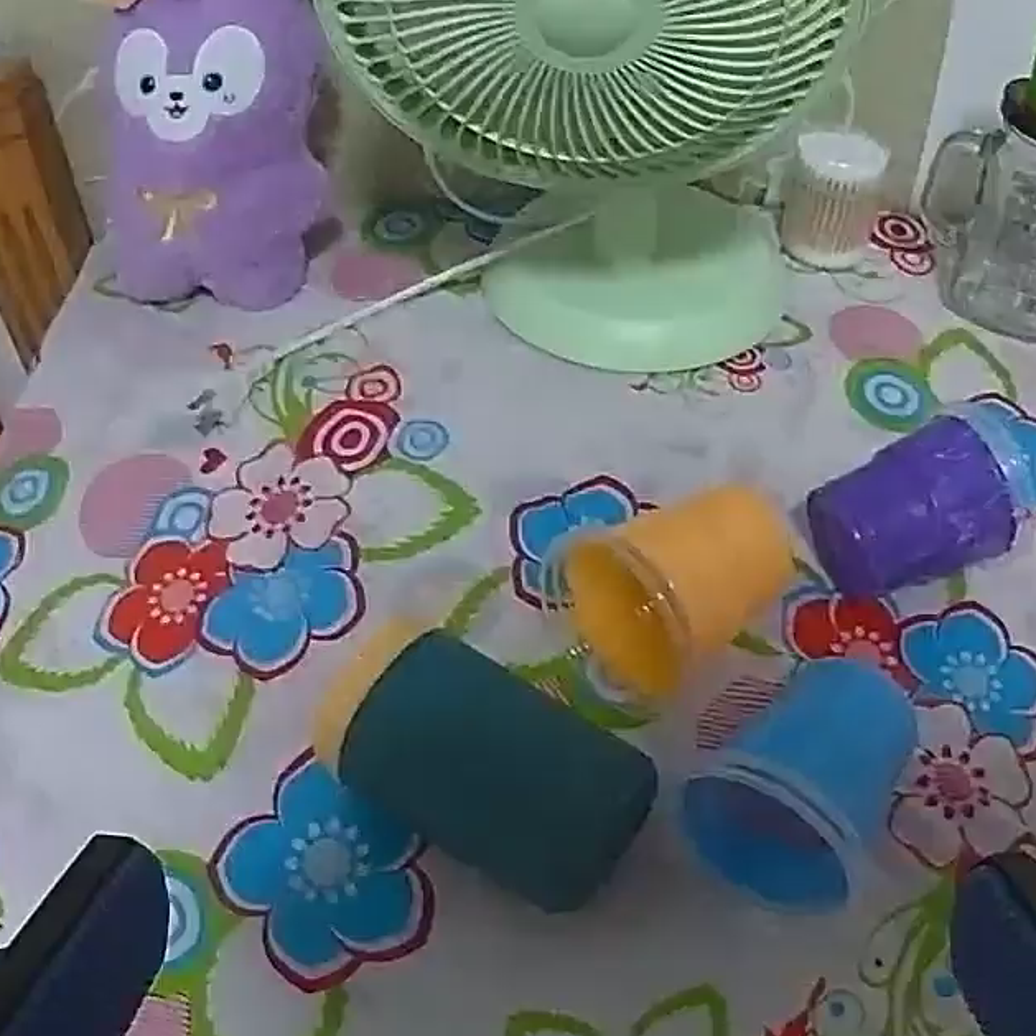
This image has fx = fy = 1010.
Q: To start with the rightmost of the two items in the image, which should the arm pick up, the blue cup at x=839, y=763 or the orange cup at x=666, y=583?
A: the blue cup
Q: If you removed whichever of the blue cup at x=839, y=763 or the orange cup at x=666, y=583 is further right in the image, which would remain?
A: the orange cup
